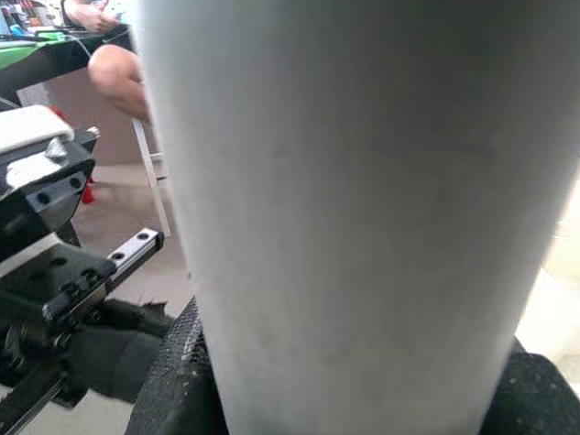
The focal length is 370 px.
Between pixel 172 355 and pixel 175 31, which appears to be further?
pixel 172 355

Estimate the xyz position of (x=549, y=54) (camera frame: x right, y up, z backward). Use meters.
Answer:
(0.027, 0.017, -0.038)

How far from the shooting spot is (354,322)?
5.0 centimetres

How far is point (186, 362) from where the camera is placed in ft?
0.207

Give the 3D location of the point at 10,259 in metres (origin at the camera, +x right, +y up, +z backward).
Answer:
(-0.107, -0.016, -0.142)

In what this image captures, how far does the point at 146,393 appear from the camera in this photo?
6.0 centimetres

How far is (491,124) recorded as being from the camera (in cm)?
4.0

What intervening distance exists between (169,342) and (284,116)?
0.046 m

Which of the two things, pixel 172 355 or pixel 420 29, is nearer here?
pixel 420 29

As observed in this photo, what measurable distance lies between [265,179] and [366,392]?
0.122 ft

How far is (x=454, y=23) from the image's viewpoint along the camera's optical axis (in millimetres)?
36

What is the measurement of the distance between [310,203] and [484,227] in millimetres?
22

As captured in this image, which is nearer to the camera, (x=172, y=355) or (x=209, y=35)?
(x=209, y=35)

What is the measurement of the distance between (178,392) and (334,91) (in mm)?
52

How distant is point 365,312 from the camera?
50 millimetres

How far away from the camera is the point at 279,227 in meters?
0.046

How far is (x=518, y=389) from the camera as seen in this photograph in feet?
0.202

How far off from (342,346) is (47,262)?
13.6cm

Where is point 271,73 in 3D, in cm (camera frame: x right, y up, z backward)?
(-0.2, 1.6, -4.0)

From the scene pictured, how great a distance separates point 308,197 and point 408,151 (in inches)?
0.49

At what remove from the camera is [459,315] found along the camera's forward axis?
2.02 inches
